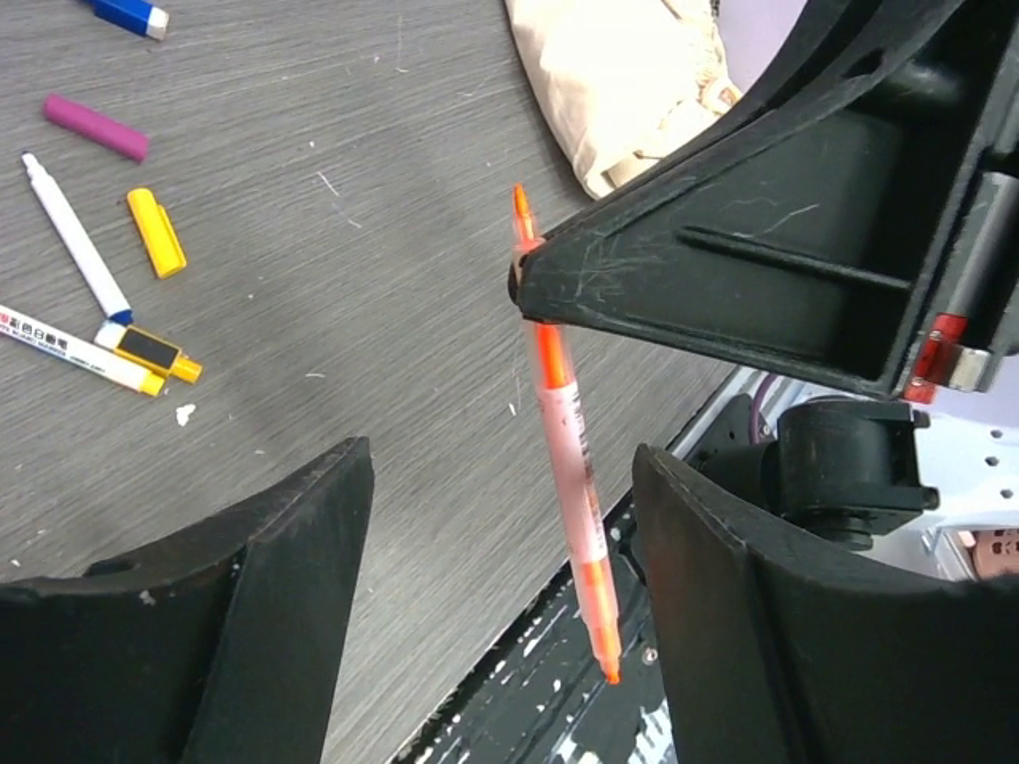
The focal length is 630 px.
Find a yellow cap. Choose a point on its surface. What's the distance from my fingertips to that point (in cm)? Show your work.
Where the fingertips would meet: at (500, 455), depth ≈ 14.9 cm
Yellow cap: at (167, 258), depth ≈ 28.7 cm
Forward = object depth - fingertip depth = 28.7 - 14.9 = 13.8 cm
Right of the fingertips ≈ -15.6 cm
Down from the fingertips ≈ -7.5 cm
Straight-line distance = sqrt(forward^2 + right^2 + down^2) = sqrt(13.8^2 + (-15.6)^2 + (-7.5)^2) = 22.1 cm
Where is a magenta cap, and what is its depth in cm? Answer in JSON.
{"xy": [61, 112], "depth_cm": 27.7}
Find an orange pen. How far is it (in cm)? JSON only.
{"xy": [553, 374], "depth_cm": 14.5}
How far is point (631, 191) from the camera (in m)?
0.134
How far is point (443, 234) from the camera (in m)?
0.394
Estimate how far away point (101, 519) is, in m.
0.256
